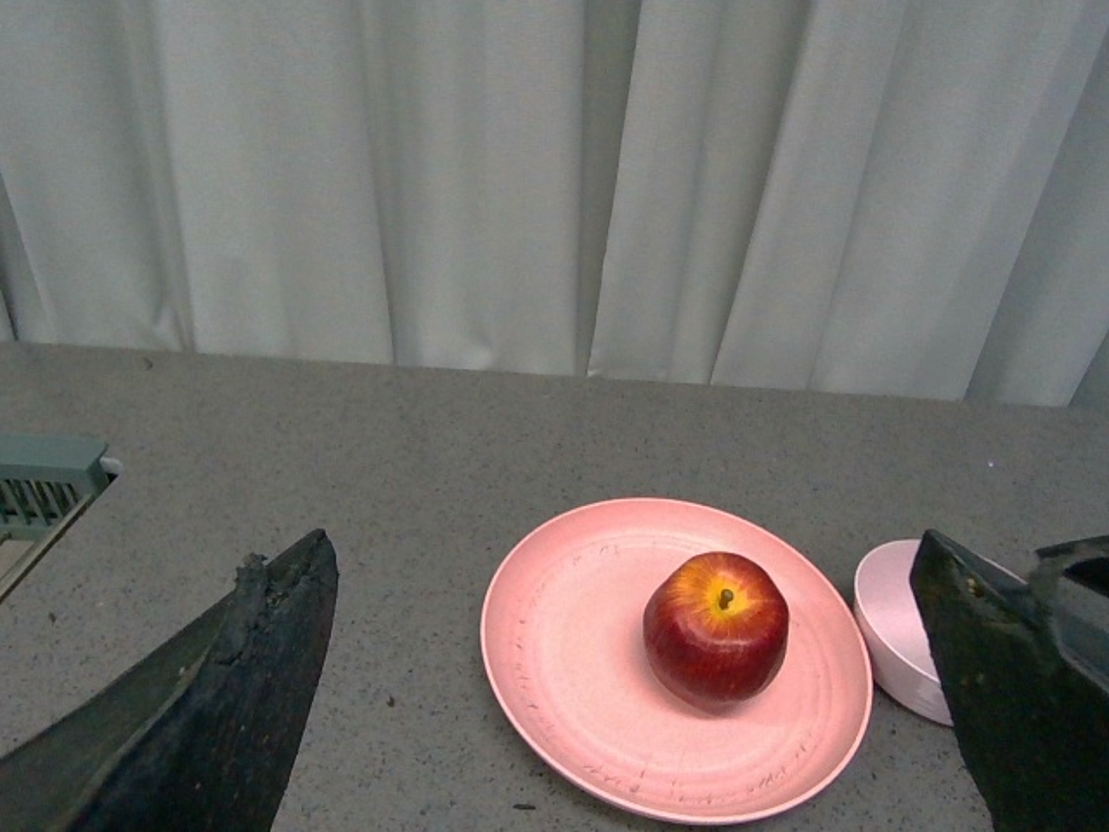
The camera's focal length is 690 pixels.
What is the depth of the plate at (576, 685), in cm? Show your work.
Real span ~ 22.2 cm
Opposite edges: (498, 572), (855, 750)
Span in pixels = sqrt((855 - 498)**2 + (750 - 572)**2) = 399 px
Distance = focal length * real span / span in pixels = 690 * 22.2 / 399 = 38.4 cm
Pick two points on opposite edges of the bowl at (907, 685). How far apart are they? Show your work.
Real span ~ 10.3 cm
Opposite edges: (881, 546), (910, 707)
Span in pixels = sqrt((910 - 881)**2 + (707 - 546)**2) = 164 px
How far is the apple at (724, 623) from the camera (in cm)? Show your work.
Real span ~ 8.2 cm
Opposite edges: (664, 685), (770, 578)
Span in pixels = sqrt((770 - 664)**2 + (685 - 578)**2) = 151 px
Distance = focal length * real span / span in pixels = 690 * 8.2 / 151 = 37.5 cm
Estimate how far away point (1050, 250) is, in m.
0.638
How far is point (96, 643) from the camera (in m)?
0.415
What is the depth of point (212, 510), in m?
0.518
